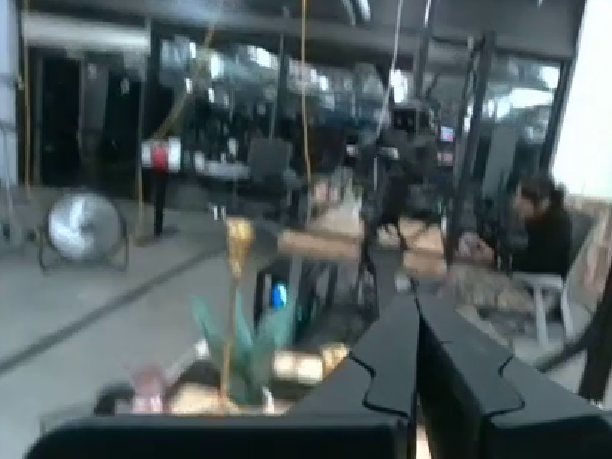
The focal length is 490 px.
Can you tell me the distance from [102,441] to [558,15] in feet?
16.95

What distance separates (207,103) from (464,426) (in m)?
4.78

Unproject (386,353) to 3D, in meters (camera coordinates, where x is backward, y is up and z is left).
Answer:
(-0.075, -0.019, -0.013)

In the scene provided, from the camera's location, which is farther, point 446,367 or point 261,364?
point 261,364

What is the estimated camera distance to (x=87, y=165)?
189.67 inches

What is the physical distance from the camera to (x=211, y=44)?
4.53m

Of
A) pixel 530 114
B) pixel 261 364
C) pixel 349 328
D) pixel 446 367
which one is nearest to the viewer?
pixel 446 367

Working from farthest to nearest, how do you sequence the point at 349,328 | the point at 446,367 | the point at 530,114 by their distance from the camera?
the point at 530,114 > the point at 349,328 > the point at 446,367

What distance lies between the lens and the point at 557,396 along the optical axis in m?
0.06

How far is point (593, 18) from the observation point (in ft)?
13.76

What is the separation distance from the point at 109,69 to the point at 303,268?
3.16 meters

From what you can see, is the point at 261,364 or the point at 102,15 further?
the point at 102,15

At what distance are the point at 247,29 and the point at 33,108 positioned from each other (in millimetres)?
2113

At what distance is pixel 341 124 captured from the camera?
176.73 inches

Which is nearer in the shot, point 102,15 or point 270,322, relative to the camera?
point 270,322

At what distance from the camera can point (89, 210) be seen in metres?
4.00

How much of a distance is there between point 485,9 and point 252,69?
7.233 ft

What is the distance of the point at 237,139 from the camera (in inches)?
182.05

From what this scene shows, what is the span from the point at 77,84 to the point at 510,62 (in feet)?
13.09

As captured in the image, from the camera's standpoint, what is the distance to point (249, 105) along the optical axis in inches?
179.85

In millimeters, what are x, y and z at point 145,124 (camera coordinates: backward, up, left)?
(-4697, 959, 1443)

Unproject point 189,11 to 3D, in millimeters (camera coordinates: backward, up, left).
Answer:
(-4505, 1942, 1016)

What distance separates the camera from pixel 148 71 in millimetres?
4619
